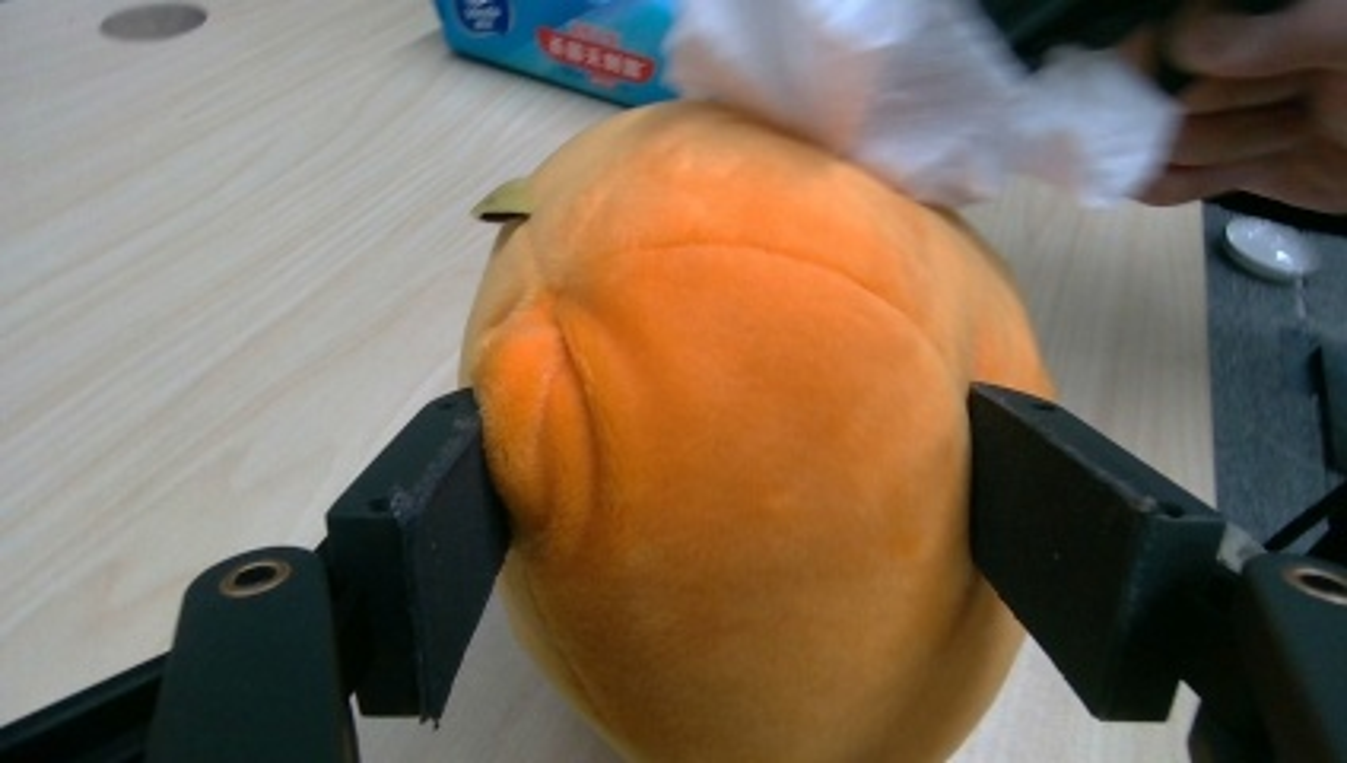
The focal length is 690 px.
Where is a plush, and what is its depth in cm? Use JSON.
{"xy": [748, 446], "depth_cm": 7.9}
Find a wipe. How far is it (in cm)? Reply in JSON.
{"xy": [907, 87], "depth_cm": 10.3}
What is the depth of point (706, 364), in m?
0.079
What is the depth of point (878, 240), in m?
0.084
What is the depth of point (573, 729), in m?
0.154
